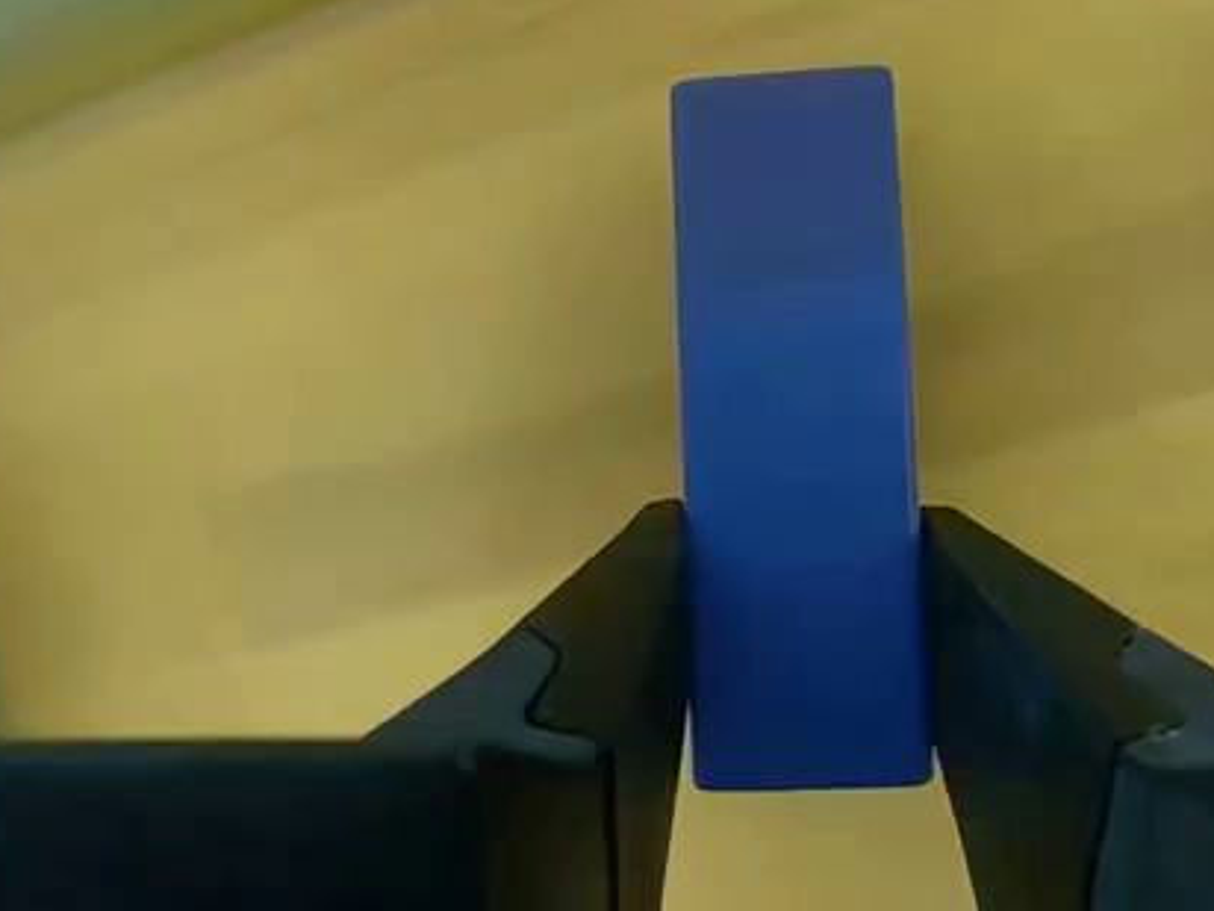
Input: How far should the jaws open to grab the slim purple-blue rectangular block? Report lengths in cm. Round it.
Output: 2
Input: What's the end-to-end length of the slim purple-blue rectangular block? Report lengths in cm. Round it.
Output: 7
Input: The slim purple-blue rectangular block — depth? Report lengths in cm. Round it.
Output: 9
